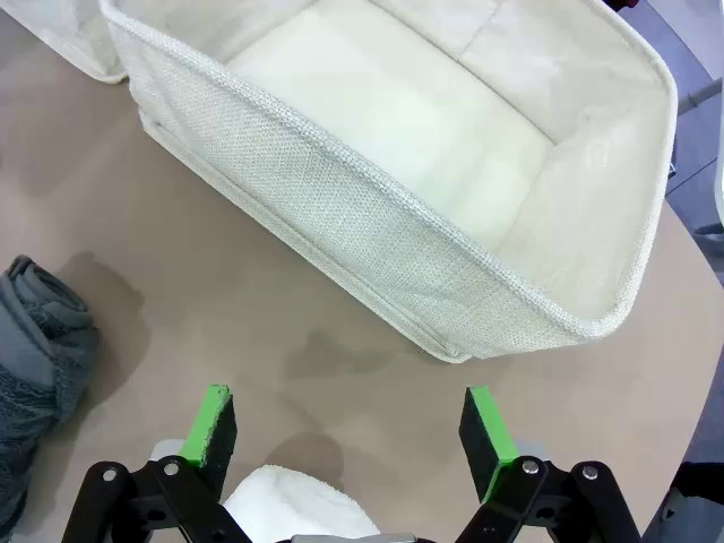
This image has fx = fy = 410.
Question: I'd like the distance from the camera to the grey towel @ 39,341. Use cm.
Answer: It's about 14.7 cm away.

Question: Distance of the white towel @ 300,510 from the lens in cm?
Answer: Approximately 16.2 cm.

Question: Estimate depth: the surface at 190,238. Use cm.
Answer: That's 23.5 cm.

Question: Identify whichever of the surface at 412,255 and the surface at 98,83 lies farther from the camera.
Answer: The surface at 98,83 is further.

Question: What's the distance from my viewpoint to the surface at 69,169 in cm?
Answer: Looks like 22.1 cm.

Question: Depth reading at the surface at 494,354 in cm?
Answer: About 19.7 cm from the camera.

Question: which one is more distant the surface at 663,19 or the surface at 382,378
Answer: The surface at 663,19 lies farther out.

